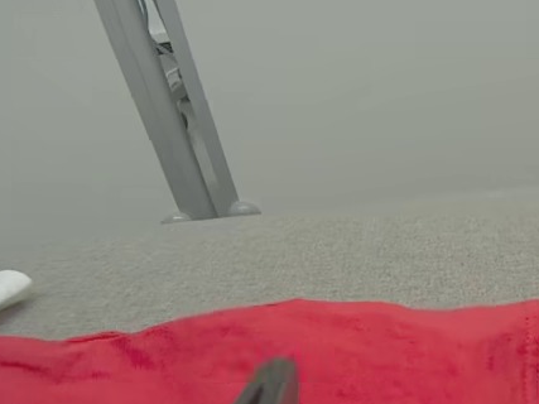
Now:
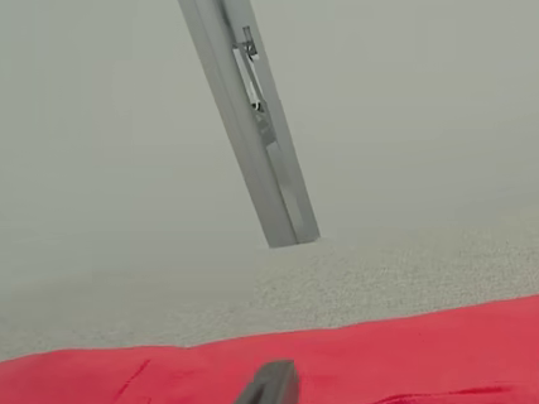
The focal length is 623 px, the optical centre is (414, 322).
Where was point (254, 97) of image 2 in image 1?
[158, 34]
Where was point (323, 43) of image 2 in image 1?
out of view
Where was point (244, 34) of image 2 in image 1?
out of view
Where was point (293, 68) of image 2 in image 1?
[203, 2]
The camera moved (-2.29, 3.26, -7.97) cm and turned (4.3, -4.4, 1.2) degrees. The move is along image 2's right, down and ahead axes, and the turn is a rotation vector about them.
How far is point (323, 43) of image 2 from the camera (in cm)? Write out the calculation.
Same point in image 1: out of view, so can't triangulate
Depth by eye ≈ 69.1 cm
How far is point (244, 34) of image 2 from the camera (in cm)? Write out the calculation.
Same point in image 1: out of view, so can't triangulate
Depth by eye ≈ 69.4 cm
